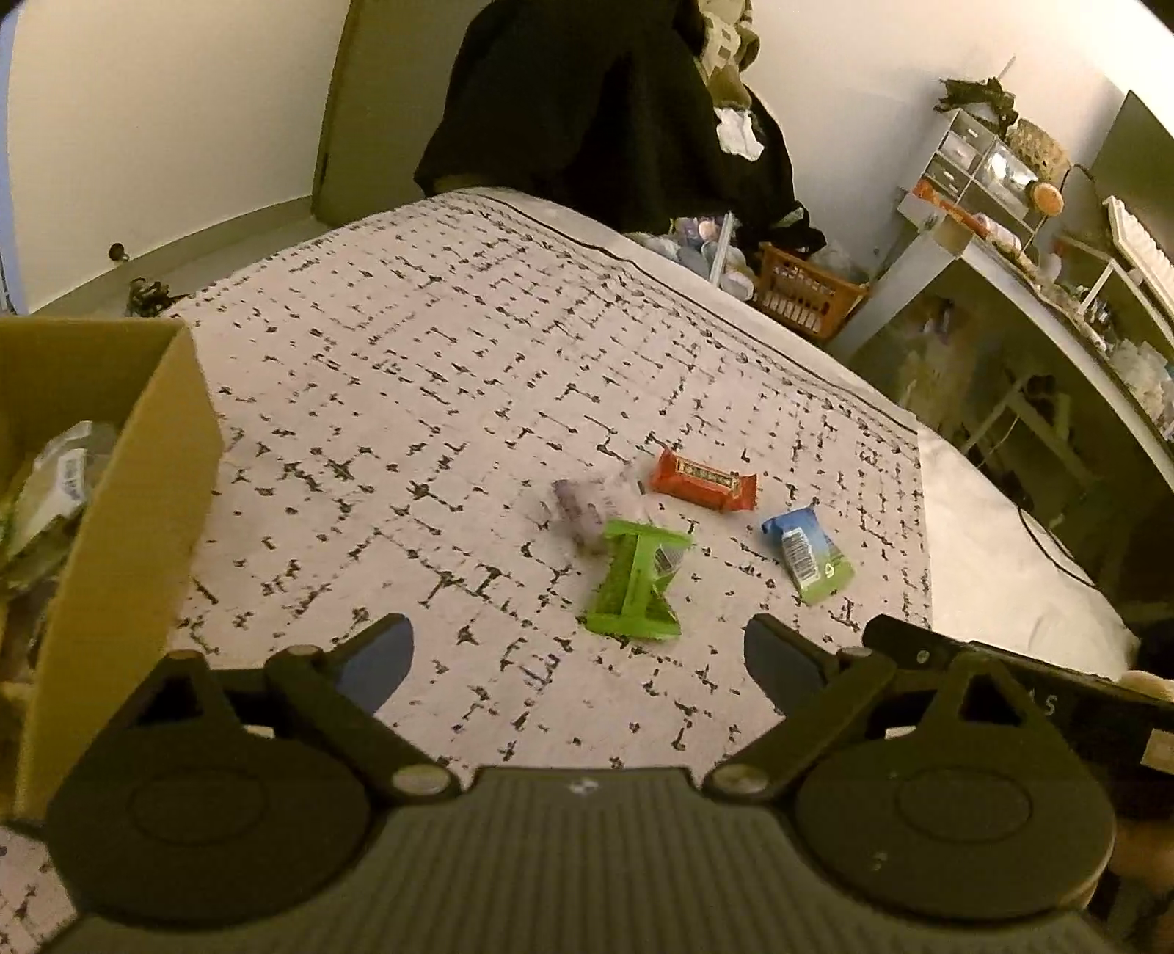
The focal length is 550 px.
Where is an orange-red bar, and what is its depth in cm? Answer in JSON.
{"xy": [704, 481], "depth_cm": 32.9}
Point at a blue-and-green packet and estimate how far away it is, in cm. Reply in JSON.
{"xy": [806, 555], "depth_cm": 30.9}
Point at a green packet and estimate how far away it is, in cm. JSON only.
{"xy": [637, 580], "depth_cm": 25.3}
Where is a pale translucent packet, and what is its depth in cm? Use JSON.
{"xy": [588, 507], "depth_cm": 28.1}
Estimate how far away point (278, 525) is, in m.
0.24
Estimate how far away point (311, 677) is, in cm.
8.1
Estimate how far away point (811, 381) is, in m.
0.50
